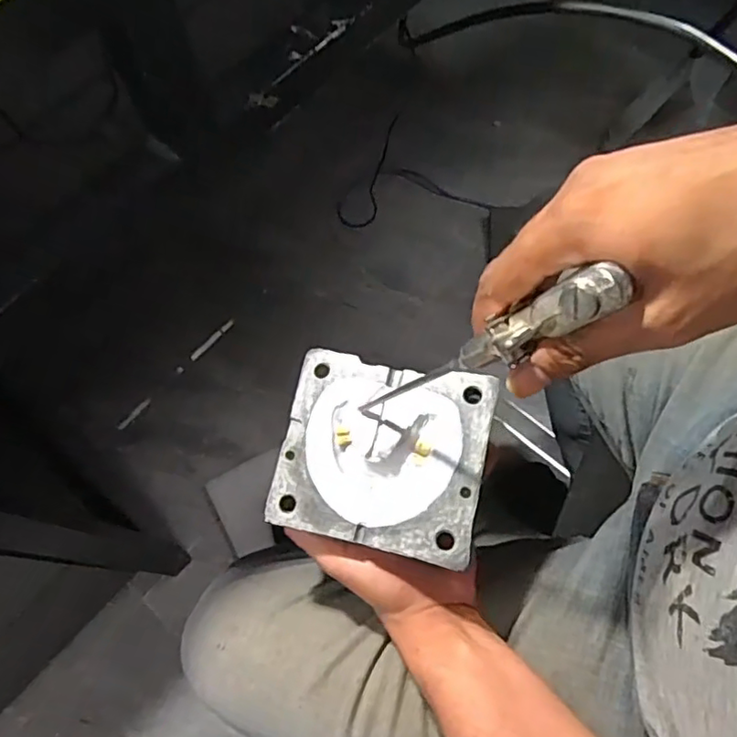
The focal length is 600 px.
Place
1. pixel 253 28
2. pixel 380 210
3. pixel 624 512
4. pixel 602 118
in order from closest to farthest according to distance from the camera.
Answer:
1. pixel 624 512
2. pixel 253 28
3. pixel 380 210
4. pixel 602 118

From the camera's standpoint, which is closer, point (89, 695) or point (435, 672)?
point (435, 672)

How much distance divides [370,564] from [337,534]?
0.098ft

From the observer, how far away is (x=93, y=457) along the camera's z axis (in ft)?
2.948

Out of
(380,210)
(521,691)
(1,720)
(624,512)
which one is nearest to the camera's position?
(521,691)

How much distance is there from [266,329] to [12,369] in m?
0.387

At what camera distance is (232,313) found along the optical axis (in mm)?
1028

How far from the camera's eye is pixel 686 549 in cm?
28.9

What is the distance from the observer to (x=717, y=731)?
246mm

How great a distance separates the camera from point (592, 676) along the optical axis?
0.353 metres

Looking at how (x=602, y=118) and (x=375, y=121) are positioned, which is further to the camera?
(x=602, y=118)

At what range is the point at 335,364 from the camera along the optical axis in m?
0.395

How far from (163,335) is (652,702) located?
0.869m

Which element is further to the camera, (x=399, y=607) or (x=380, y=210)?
(x=380, y=210)

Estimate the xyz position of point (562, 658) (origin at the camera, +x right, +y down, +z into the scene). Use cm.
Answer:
(11.8, 17.6, 36.4)

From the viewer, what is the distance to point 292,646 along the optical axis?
0.402 metres

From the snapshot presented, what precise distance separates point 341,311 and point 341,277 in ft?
0.210

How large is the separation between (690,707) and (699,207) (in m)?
0.220

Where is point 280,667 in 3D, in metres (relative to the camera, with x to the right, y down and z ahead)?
(-0.058, 0.197, 0.396)

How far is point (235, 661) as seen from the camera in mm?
409

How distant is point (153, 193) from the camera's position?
992 millimetres

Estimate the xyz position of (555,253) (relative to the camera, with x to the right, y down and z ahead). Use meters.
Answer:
(0.071, -0.043, 0.227)

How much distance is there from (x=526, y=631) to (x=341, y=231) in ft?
2.745
